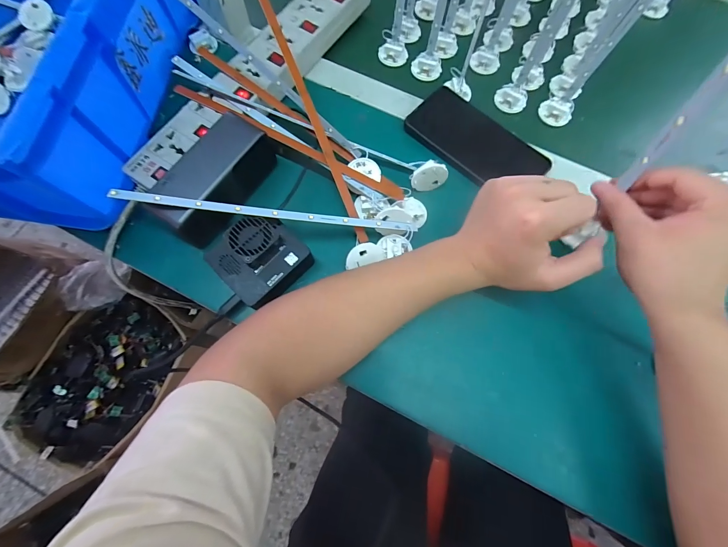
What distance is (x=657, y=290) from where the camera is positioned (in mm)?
222

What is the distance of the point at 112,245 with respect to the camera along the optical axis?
31.9 centimetres

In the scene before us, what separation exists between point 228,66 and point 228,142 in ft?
0.376

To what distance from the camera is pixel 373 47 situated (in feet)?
1.384

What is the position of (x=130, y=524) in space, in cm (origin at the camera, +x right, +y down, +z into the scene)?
(-10.4, 11.2, 13.8)

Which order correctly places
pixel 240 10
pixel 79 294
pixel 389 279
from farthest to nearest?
pixel 79 294 > pixel 240 10 > pixel 389 279

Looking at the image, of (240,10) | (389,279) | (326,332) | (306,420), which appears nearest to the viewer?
(326,332)

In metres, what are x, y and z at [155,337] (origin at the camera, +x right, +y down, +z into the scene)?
(-0.551, 0.169, 0.815)

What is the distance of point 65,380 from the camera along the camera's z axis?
763 millimetres

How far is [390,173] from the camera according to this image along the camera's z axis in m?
0.340

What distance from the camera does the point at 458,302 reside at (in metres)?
0.299

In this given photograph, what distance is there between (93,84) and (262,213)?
187 mm

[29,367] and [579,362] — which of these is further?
[29,367]

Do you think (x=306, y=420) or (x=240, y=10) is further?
(x=306, y=420)

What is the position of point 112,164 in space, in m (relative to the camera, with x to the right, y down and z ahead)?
(-0.261, -0.113, 0.321)

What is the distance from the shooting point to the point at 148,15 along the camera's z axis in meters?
0.338

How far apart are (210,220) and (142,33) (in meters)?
0.226

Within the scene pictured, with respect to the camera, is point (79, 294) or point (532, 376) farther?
point (79, 294)

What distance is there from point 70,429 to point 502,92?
113.3 cm

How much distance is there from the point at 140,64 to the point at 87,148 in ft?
0.412

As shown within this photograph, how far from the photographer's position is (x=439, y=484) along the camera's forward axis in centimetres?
49.0

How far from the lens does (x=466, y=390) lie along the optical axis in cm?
28.8

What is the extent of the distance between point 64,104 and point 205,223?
13.7 centimetres
